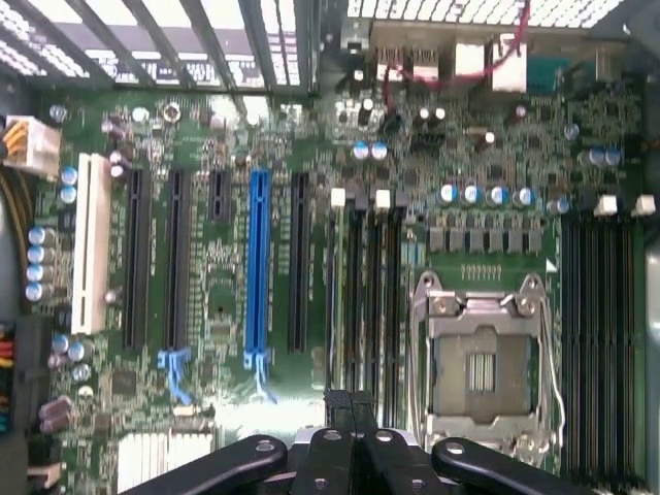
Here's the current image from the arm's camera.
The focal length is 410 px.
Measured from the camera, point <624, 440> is 8.3 inches away.
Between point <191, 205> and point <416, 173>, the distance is 4.7 inches.
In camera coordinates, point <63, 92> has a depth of 8.3 inches.
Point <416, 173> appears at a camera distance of 8.5 inches.
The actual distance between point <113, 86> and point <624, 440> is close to 12.8 inches.
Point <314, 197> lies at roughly 8.4 inches from the camera.
